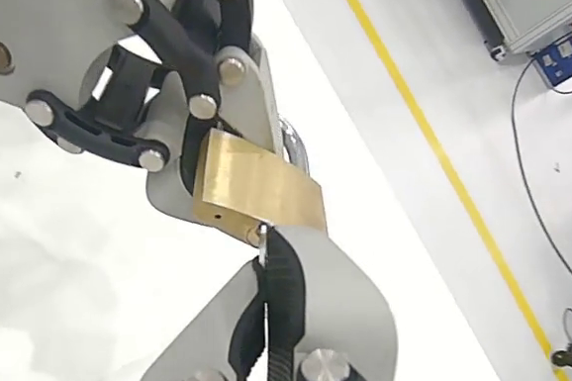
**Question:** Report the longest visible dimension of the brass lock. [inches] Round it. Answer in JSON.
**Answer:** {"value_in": 2}

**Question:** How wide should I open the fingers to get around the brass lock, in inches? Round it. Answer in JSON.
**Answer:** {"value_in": 1}

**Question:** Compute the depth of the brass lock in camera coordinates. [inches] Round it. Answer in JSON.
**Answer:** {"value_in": 6}

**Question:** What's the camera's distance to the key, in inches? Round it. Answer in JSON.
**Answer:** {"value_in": 6}

